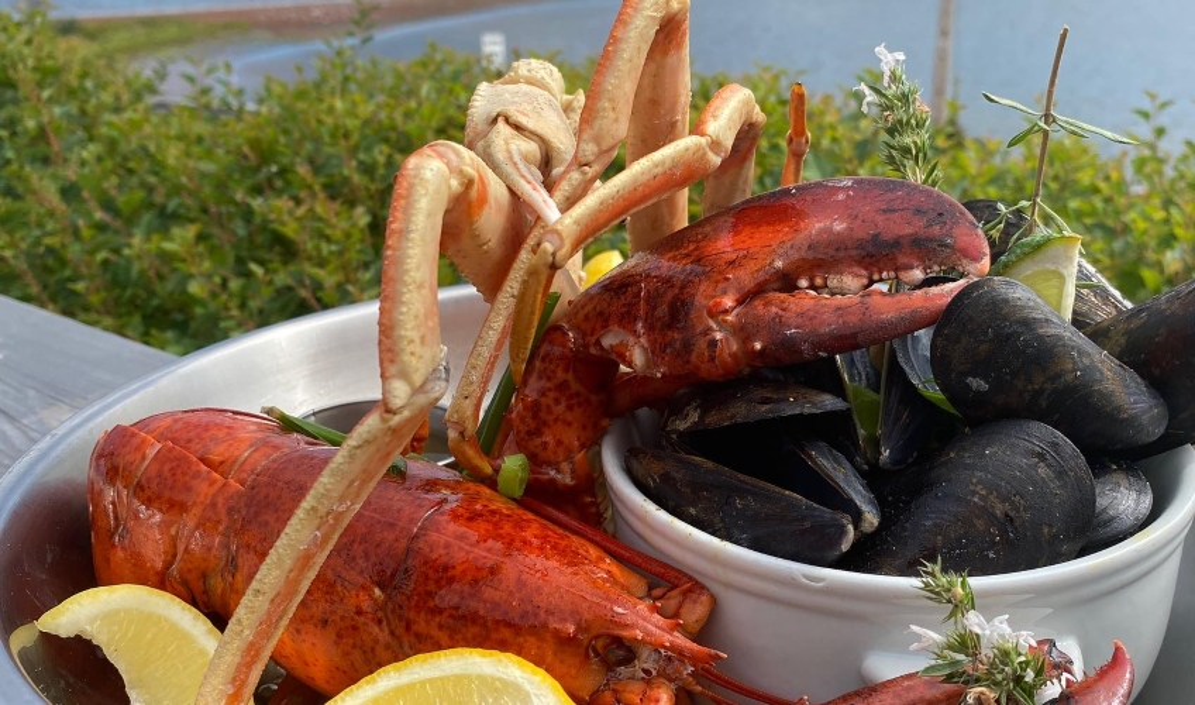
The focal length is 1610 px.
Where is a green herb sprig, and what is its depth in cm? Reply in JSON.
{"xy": [1049, 127], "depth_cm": 43.0}
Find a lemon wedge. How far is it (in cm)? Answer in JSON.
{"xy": [1044, 268], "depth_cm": 42.3}
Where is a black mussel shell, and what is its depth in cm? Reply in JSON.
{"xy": [984, 506], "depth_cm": 38.6}
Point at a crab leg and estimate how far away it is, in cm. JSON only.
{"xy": [586, 223], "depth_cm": 39.4}
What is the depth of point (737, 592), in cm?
39.8
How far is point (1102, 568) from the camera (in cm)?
37.6
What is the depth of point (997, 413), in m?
0.399
